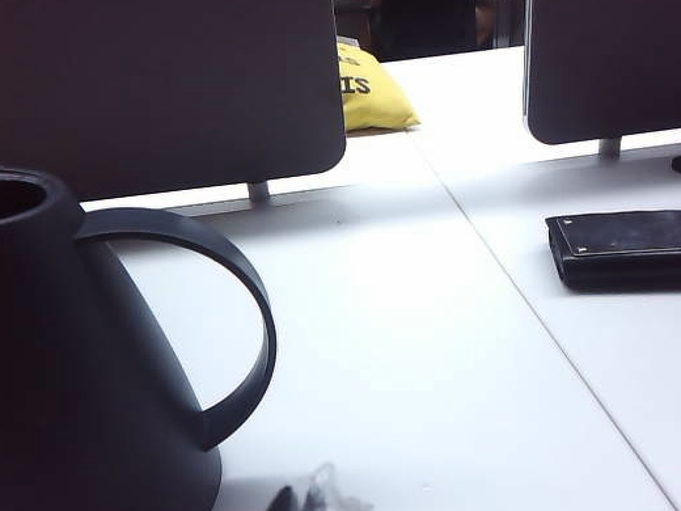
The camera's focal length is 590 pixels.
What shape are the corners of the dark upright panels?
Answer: Rounded
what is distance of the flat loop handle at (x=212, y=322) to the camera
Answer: 44.7 cm.
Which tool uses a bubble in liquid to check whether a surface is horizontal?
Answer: A spirit level
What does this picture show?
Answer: A white desk with a large dark jug-like vessel on the left, a black wallet-like case on the right, dark divider panels and a yellow bag with black lettering behind them.
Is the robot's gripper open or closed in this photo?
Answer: The gripper can't be clearly seen
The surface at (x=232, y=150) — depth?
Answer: 62.7 cm.
